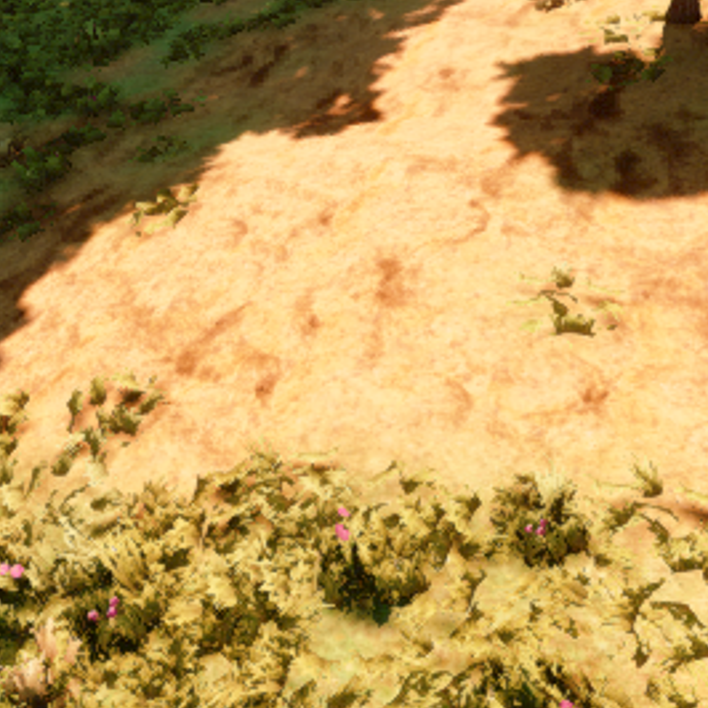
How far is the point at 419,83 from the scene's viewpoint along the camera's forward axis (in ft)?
32.4

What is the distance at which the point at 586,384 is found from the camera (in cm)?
552

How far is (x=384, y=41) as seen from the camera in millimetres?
11080

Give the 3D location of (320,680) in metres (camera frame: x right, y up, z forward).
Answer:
(-0.18, -1.53, 4.21)

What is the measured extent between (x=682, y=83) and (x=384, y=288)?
416 cm

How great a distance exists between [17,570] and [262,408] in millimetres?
1821

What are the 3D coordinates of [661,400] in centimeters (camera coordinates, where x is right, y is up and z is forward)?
(182, -25, 539)

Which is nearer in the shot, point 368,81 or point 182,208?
point 182,208

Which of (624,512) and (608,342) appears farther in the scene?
(608,342)

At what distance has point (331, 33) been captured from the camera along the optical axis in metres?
11.7

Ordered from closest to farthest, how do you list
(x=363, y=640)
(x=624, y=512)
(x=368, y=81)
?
(x=363, y=640) < (x=624, y=512) < (x=368, y=81)

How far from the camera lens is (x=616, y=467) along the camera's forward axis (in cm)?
501

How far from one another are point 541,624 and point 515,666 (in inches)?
14.8

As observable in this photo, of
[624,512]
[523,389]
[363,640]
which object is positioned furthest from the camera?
[523,389]

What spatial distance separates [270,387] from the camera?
19.3ft

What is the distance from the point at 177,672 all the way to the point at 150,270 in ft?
13.0

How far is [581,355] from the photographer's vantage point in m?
5.73

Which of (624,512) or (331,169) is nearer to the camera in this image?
(624,512)

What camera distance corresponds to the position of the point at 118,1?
14.1m

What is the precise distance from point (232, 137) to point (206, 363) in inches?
168

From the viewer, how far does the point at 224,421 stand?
5.74 metres

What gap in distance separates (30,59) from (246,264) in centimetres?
807

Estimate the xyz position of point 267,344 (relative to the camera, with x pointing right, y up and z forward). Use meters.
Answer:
(-0.66, 0.10, 6.26)
